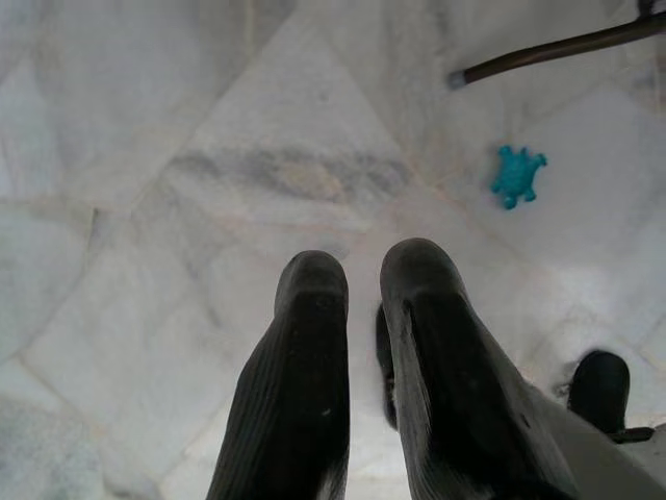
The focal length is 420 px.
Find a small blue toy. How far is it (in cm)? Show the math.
Pixel: (517, 175)
Endpoints: (513, 207), (524, 148)
Size in pixels = √((524 - 513)² + (207 - 148)²) = 60 px
Real size ≈ 8.8 cm
Depth = focal length · real size / size in pixels = 420 · 8.8 / 60 = 61.6 cm
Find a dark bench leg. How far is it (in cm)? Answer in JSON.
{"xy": [552, 47], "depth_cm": 53.3}
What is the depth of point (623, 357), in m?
0.61
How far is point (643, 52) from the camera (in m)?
0.62
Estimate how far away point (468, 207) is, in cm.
63.3
